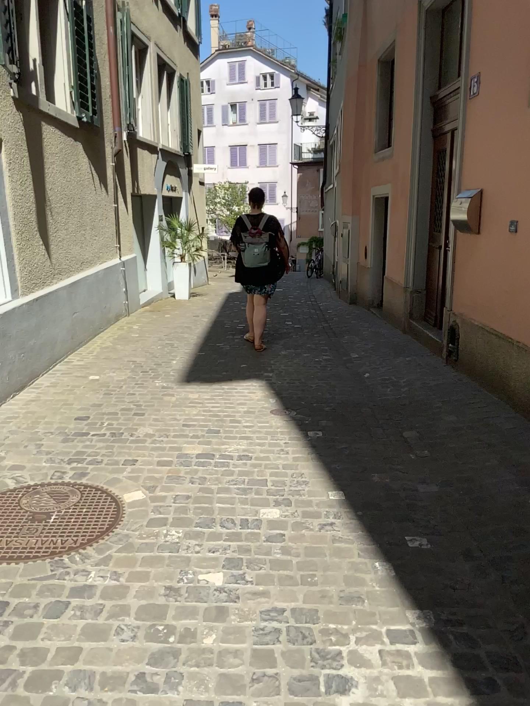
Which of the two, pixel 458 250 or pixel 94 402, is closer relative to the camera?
pixel 94 402

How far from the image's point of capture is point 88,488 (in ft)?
9.35

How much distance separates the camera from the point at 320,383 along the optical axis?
482 centimetres

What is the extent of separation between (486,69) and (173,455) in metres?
3.55

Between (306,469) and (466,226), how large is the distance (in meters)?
2.62

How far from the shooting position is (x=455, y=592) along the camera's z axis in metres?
2.10

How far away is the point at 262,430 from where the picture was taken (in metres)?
3.70

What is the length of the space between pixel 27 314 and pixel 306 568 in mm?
3088

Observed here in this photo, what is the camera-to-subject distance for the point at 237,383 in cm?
473

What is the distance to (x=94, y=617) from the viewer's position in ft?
6.30

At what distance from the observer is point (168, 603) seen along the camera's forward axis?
1995 millimetres

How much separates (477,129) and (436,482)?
2889 mm

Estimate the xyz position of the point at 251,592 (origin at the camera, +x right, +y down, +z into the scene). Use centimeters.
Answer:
(-5, 85, 207)

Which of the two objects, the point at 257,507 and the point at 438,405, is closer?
the point at 257,507

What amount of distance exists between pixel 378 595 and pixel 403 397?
2450 millimetres

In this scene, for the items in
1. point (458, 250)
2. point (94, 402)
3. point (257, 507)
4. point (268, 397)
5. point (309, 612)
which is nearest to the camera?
point (309, 612)

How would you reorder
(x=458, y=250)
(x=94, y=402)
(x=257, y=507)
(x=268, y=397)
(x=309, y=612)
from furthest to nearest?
(x=458, y=250) > (x=268, y=397) > (x=94, y=402) > (x=257, y=507) > (x=309, y=612)

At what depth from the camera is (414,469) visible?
3.14m

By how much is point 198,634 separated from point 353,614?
1.70 feet

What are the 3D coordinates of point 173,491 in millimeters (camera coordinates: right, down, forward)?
(-446, 677, 2844)

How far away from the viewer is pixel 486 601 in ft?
6.75

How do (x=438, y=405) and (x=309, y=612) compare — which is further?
(x=438, y=405)

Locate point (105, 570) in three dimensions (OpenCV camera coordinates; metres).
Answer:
(-0.59, 0.81, 2.17)
